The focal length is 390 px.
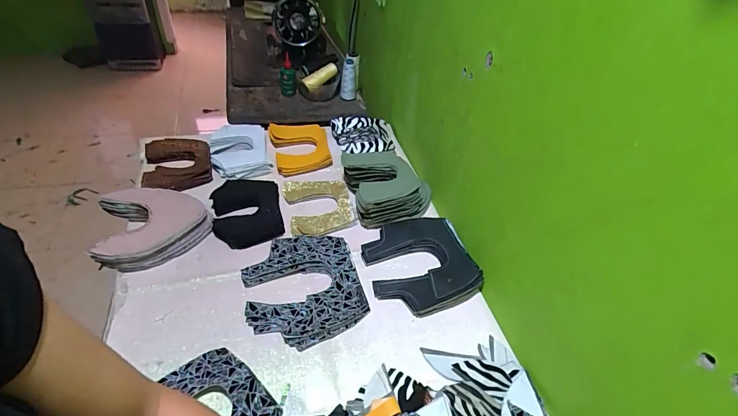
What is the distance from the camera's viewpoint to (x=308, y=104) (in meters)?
1.147

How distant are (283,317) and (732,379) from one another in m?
0.523

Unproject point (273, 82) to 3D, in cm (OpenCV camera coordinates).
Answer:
(-30.0, -39.3, 121.9)

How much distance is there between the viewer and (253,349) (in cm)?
58.4

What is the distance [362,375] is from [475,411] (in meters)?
0.162

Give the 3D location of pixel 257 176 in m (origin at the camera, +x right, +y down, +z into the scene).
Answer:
(-0.251, -0.070, 0.873)

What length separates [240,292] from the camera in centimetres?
65.0

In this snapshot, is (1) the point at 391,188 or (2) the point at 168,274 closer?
(2) the point at 168,274

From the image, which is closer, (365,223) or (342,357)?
(342,357)

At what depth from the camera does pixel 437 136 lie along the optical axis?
855 millimetres

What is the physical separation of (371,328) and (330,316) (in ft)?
0.242

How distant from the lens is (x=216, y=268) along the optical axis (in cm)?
68.6

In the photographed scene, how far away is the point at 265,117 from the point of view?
1116 millimetres

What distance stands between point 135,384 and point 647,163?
0.494 meters

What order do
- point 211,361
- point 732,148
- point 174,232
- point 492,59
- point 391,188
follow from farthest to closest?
point 391,188
point 174,232
point 492,59
point 211,361
point 732,148

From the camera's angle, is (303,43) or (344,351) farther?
(303,43)

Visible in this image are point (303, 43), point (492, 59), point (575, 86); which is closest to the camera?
point (575, 86)

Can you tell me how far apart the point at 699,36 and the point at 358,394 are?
545 millimetres

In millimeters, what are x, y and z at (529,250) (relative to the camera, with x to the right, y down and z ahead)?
(249, 66, 602)

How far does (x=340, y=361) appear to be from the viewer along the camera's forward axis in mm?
580

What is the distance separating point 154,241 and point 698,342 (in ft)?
2.403

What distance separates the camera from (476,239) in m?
0.708

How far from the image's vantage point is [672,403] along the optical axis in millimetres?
373
